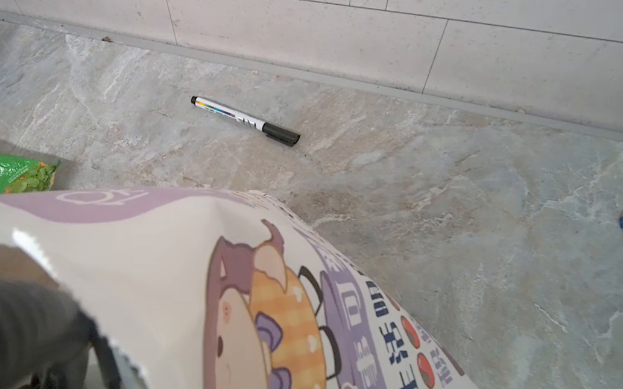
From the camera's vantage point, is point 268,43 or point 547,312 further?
point 268,43

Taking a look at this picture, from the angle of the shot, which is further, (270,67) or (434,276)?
(270,67)

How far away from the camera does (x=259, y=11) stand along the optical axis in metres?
0.497

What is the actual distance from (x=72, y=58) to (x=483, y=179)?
53.5 centimetres

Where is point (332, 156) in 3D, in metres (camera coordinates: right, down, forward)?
(0.016, -0.036, 0.453)

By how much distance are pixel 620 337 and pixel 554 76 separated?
23.4cm

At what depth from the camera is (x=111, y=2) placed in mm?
538

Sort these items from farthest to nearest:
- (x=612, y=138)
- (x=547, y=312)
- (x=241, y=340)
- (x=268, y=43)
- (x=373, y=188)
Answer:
(x=268, y=43) > (x=612, y=138) > (x=373, y=188) > (x=547, y=312) > (x=241, y=340)

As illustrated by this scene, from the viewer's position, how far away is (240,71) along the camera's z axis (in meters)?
0.516

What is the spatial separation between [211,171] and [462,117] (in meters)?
0.271

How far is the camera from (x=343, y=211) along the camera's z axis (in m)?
0.421

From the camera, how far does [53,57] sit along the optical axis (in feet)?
1.724

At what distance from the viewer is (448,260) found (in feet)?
1.318

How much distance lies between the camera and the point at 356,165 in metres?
0.449

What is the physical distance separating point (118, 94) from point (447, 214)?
15.87 inches

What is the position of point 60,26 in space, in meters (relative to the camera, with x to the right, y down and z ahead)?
(-0.397, -0.252, 0.576)

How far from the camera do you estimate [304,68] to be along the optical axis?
1.804 ft

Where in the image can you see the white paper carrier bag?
[152,259]
